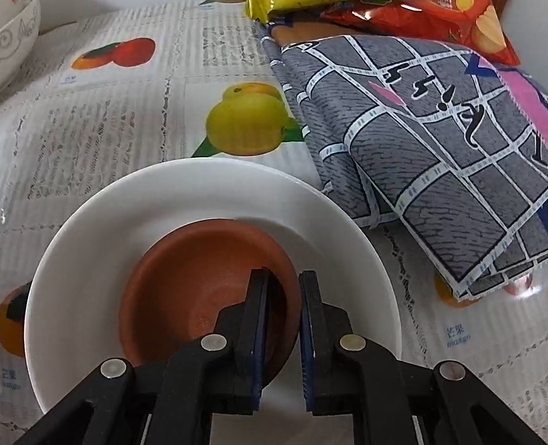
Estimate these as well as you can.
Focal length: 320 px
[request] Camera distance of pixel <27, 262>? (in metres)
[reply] About 0.147 metres
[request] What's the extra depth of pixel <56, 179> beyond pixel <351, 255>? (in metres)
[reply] About 0.065 metres
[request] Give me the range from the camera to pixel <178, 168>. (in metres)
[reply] About 0.113 metres
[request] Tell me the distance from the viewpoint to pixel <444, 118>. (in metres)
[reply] About 0.181 metres
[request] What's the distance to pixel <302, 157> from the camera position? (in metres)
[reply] About 0.198 metres
